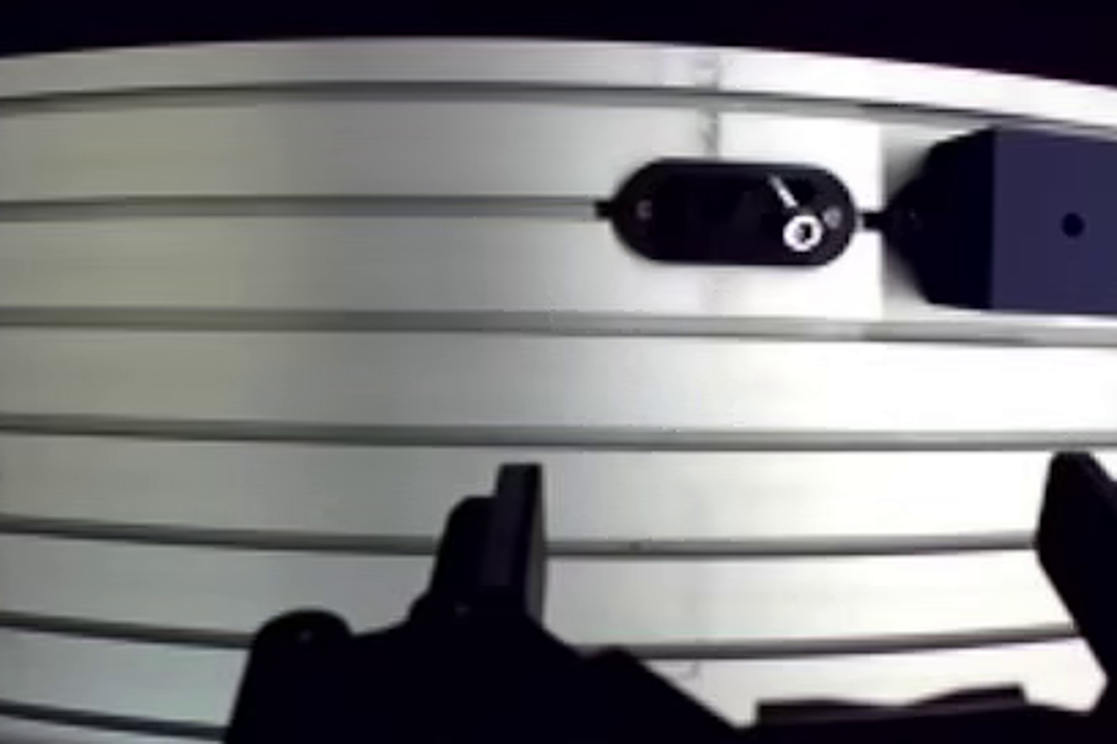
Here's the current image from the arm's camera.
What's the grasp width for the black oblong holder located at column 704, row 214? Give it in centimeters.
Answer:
approximately 4.4 cm
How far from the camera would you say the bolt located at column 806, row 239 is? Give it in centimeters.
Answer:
approximately 44.9 cm
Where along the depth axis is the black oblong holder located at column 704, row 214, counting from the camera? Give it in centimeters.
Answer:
approximately 44.6 cm
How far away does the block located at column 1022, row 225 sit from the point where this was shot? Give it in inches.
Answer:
approximately 15.6 in
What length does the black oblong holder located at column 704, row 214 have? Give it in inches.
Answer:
approximately 4.6 in
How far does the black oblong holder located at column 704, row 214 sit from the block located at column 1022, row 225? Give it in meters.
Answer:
approximately 0.134 m
